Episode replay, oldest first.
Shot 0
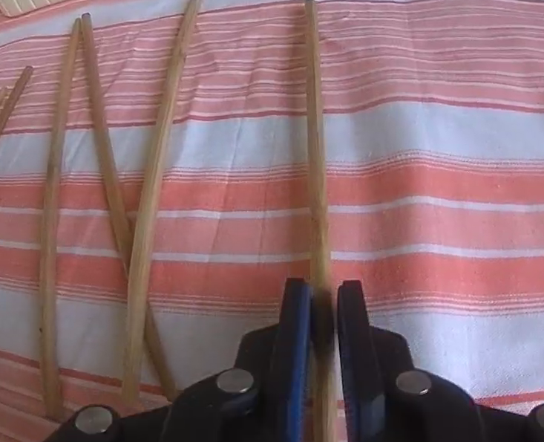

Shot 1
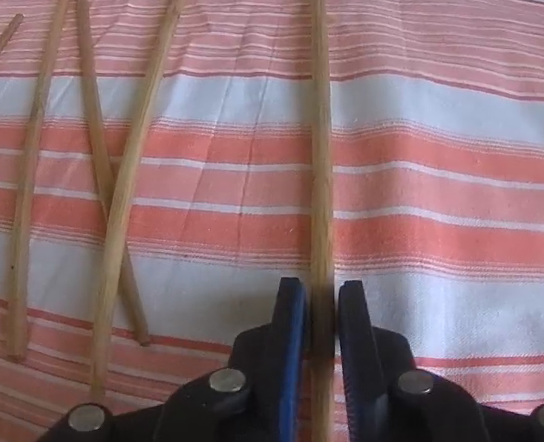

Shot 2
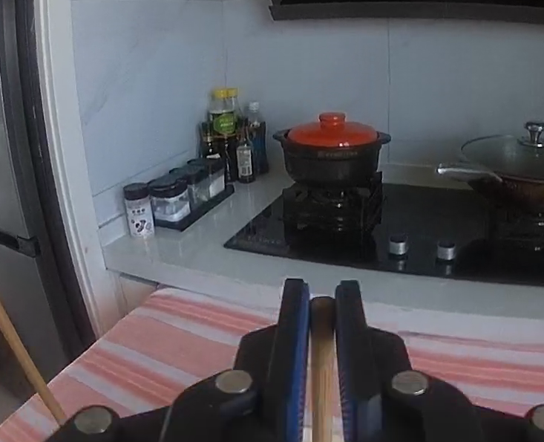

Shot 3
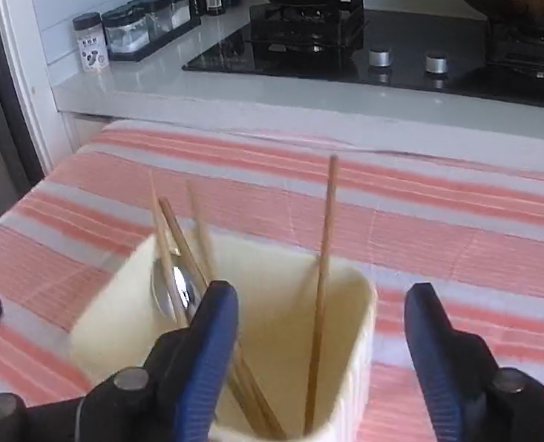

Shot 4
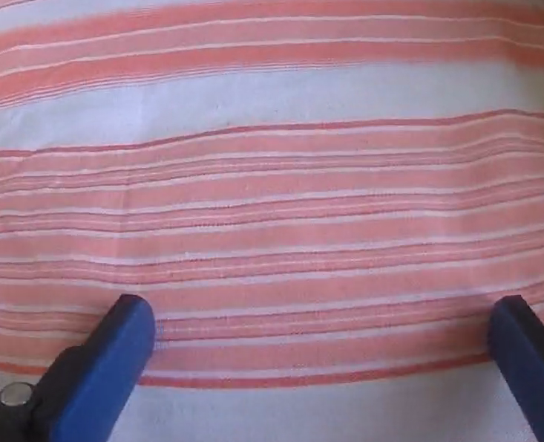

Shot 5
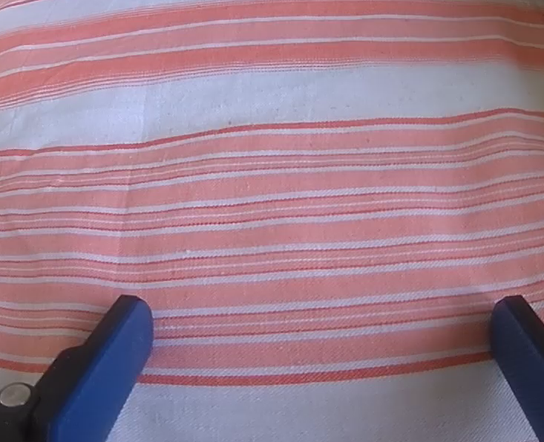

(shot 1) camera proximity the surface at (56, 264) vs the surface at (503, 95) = the surface at (56, 264)
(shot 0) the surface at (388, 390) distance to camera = 8 centimetres
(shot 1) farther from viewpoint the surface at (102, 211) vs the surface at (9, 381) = the surface at (102, 211)
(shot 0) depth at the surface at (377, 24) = 20 centimetres
